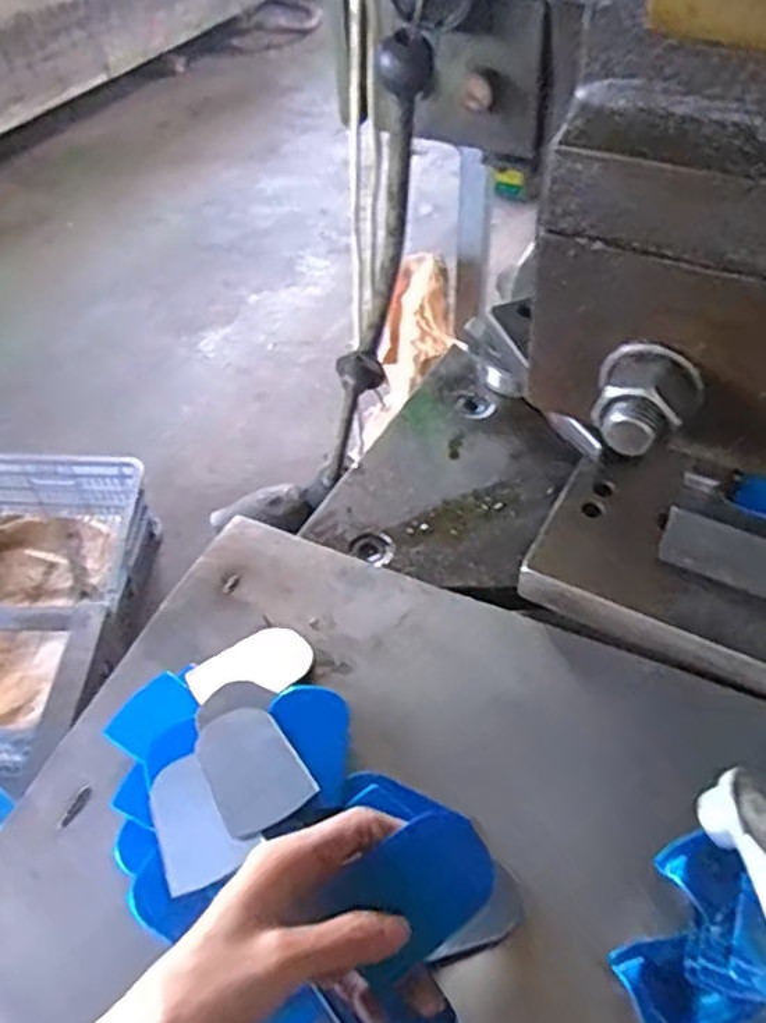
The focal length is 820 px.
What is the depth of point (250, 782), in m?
0.409
